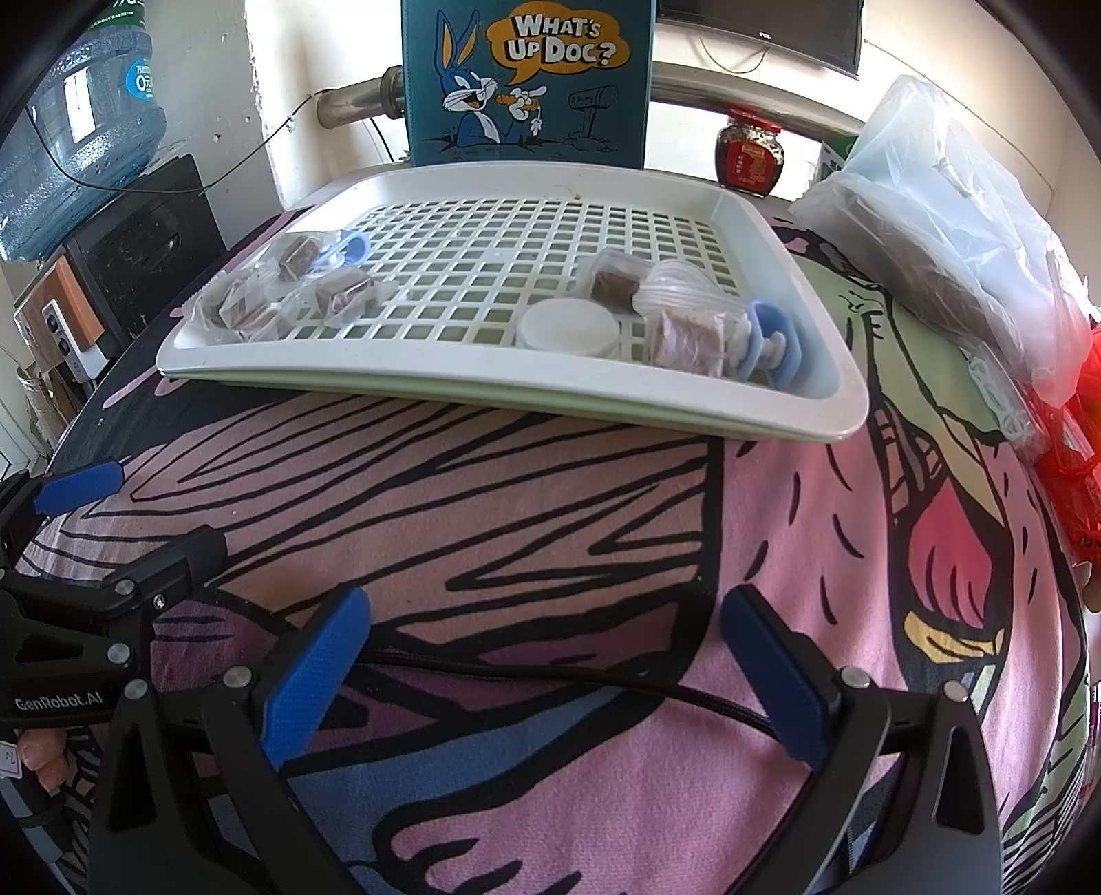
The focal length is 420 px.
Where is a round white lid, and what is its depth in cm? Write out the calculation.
Location: (579, 328)
Endpoints: (520, 321), (619, 331)
Apparent size = sqrt((619 - 520)^2 + (331 - 321)^2) = 100 px
Real size: about 3.7 cm
Distance from the camera = focal length * real size / apparent size = 420 * 3.7 / 100 = 15.5 cm
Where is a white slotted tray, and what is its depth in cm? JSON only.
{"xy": [475, 240], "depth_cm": 22.8}
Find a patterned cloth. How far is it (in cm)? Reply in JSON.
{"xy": [495, 535], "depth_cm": 12.7}
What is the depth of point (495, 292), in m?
0.19
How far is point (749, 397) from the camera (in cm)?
11.2
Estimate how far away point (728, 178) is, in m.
0.37
